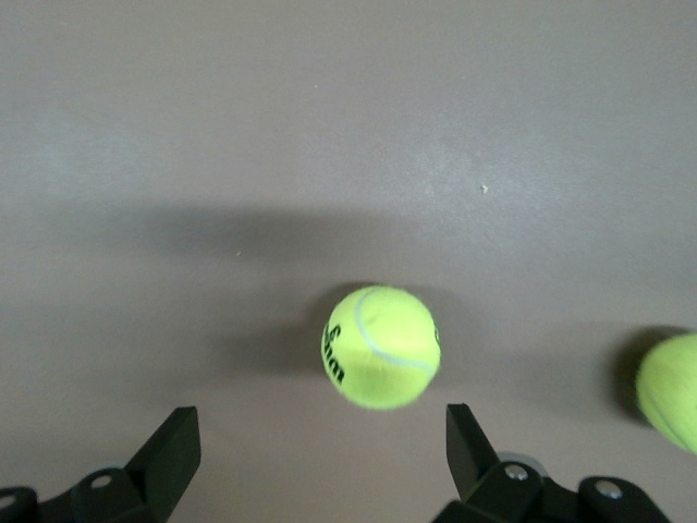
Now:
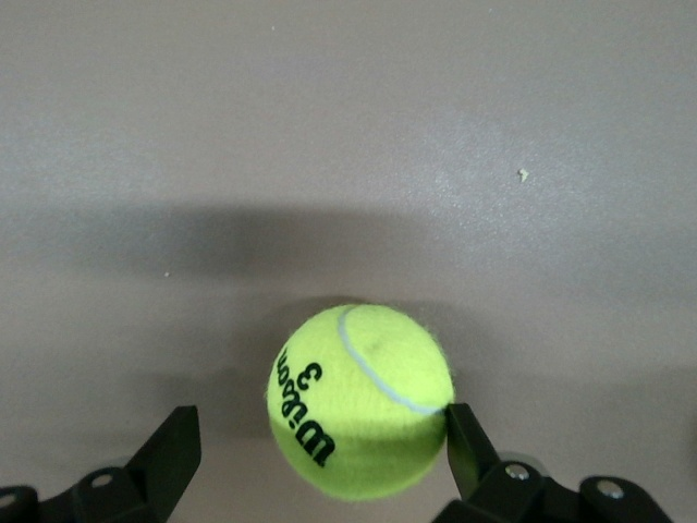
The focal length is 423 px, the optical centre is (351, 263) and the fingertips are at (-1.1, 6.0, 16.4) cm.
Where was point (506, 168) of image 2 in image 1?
[473, 183]
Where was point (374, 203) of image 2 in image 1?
[382, 206]
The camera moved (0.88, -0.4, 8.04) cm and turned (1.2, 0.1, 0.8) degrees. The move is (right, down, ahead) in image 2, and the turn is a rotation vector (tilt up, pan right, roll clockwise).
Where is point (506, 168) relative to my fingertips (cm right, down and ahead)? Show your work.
Match in image 1: (473, 183)
Lens distortion: small
With the camera's turn undone = (473, 183) rotated by (-1.2, -0.1, -0.8) degrees = (471, 190)
Parallax in x = 471 − 506 = -35 px
Pixels from centre = 471 − 351 = 120 px
Depth = (focal length × move right − pixels from centre × move ahead) ÷ parallax = (423 × 0.88 − 120 × 8.04) ÷ (-35) = (372.24 − 964.8) ÷ (-35) = -592.56 ÷ (-35) = 16.9 cm
Right of the camera = (x − centre x) × depth ÷ focal length = (506 − 351) × 16.9 ÷ 423 = 6.2 cm
Down from the camera = (y − centre y) × depth ÷ focal length = (168 − 263) × 16.9 ÷ 423 = -3.8 cm
From the fingertips = (right, down, depth) − fingertips = (6.2, -3.8, 16.9) − (-1.1, 6.0, 16.4) = (7.3, -9.8, 0.5) cm
Would the fingertips close on that exact spot? no
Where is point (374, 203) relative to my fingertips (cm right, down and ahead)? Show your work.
Match in image 1: (382, 206)
Lens distortion: small
With the camera's turn undone = (382, 206) rotated by (-1.2, -0.1, -0.8) degrees = (380, 215)
Parallax in y = 215 − 203 = 12 px
Pixels from centre = 215 − 263 = -48 px
Depth = (focal length × move down − pixels from centre × move ahead) ÷ parallax = (423 × (-0.4) − (-48) × 8.04) ÷ 12 = (-169.2 − (-385.92)) ÷ 12 = 216.72 ÷ 12 = 18.1 cm
Right of the camera = (x − centre x) × depth ÷ focal length = (374 − 351) × 18.1 ÷ 423 = 1.0 cm
Down from the camera = (y − centre y) × depth ÷ focal length = (203 − 263) × 18.1 ÷ 423 = -2.6 cm
From the fingertips = (right, down, depth) − fingertips = (1.0, -2.6, 18.1) − (-1.1, 6.0, 16.4) = (2.1, -8.6, 1.7) cm
Would the fingertips close on that exact spot? no
